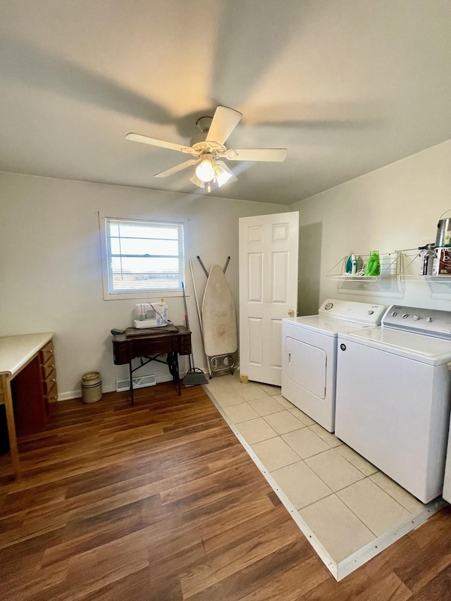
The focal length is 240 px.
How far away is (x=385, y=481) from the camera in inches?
62.4

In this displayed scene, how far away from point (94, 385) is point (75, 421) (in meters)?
0.40

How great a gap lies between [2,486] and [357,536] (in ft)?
7.29

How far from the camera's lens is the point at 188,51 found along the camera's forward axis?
3.48 ft

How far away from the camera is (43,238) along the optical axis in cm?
250

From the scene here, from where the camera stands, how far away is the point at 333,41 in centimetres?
102

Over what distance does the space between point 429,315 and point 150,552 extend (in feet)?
7.59

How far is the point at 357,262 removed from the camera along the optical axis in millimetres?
2514

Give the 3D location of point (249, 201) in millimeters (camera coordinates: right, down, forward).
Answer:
(339, -1426, 3387)

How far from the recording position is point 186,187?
2.80 m

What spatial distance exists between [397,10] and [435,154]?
138 cm

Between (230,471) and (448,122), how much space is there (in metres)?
2.81

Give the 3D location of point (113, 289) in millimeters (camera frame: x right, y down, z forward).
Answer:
(-1342, -135, 2834)

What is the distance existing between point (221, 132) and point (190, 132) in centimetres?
50

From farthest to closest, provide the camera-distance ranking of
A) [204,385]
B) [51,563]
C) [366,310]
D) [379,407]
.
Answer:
1. [204,385]
2. [366,310]
3. [379,407]
4. [51,563]

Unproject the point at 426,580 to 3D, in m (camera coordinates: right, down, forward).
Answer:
(0.92, 1.28, 1.07)

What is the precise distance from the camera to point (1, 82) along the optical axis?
4.02 ft

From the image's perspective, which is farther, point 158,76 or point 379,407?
point 379,407

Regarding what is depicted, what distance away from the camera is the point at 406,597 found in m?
1.02

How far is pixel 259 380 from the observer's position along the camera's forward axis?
2.97 metres

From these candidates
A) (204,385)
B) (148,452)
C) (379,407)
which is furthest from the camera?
(204,385)

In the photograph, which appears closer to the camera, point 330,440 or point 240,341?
point 330,440

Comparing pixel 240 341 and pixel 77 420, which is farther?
pixel 240 341
